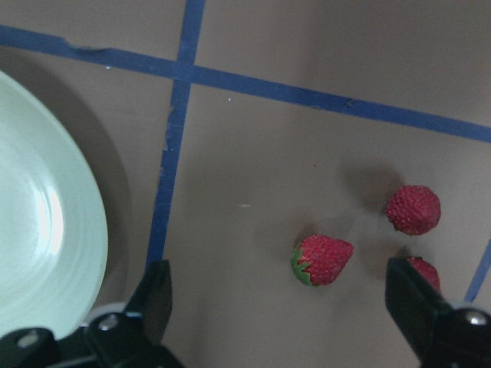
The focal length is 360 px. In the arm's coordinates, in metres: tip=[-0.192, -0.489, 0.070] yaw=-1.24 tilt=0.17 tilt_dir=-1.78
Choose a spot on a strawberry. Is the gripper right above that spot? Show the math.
Strawberry: at (319, 257)
Where the gripper would land: (254, 208)
Offset right in the image ~ 0.037 m
Offset up in the image ~ -0.025 m
Image right, in the arm's axes = (cos(yaw), sin(yaw)) = (cos(-1.24), sin(-1.24)) = (0.325, -0.946)
Image up, in the arm's axes = (-sin(yaw), cos(yaw)) = (0.946, 0.325)
Move = offset right * image right + offset up * image up = 0.037 * (0.325, -0.946) + (-0.025) * (0.946, 0.325) = (-0.012, -0.043) m
New position = tip + move = (-0.192, -0.489) + (-0.012, -0.043) = (-0.204, -0.532) m
Length of the move = sqrt((-0.012)**2 + (-0.043)**2) = 0.045 m
Lined up (within 0.02 m)? 0.045 >= 0.02, so no
